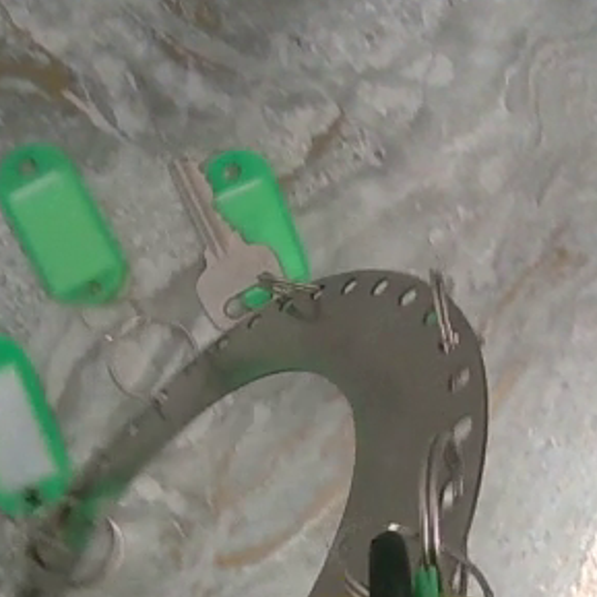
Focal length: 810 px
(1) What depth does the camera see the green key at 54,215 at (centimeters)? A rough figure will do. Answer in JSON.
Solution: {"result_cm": 22}
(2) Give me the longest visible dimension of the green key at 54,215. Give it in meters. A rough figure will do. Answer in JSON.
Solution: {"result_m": 0.05}
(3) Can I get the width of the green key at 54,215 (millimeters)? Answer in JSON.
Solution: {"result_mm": 22}
